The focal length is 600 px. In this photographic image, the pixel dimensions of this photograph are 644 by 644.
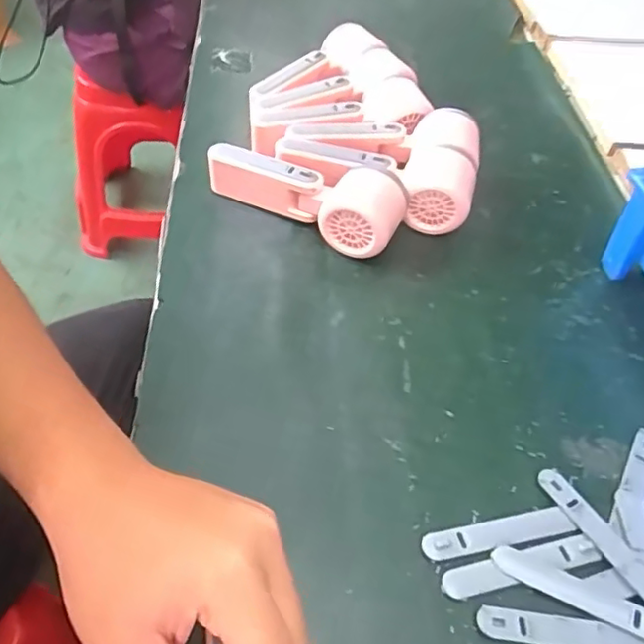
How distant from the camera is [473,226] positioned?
53.6cm

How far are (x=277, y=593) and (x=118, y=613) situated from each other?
0.07m

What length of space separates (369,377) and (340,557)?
12.6cm

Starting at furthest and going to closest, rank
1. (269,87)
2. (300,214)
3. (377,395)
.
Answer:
1. (269,87)
2. (300,214)
3. (377,395)

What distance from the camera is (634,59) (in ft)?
2.41

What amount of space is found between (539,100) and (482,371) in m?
0.38

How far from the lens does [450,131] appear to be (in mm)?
518

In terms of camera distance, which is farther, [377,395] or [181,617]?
[377,395]

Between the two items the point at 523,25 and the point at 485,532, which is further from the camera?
the point at 523,25

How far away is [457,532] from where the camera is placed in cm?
35.5

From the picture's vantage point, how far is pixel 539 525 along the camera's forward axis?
0.36 metres

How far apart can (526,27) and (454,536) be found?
2.171 feet

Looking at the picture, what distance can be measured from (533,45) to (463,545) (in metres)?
0.62

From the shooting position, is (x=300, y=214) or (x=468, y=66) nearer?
(x=300, y=214)

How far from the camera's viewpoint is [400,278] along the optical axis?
49.0 centimetres

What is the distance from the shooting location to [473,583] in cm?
33.9

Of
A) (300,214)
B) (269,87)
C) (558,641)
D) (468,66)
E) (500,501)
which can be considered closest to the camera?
(558,641)

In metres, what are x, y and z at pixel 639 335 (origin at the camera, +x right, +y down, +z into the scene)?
(0.231, 0.009, 0.472)

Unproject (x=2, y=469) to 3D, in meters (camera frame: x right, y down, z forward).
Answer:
(-0.153, 0.071, 0.273)

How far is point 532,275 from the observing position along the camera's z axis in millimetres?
504

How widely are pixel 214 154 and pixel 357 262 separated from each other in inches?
5.96

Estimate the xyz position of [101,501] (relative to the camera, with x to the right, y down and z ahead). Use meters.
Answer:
(-0.096, 0.077, 0.252)

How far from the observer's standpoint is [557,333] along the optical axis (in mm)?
468
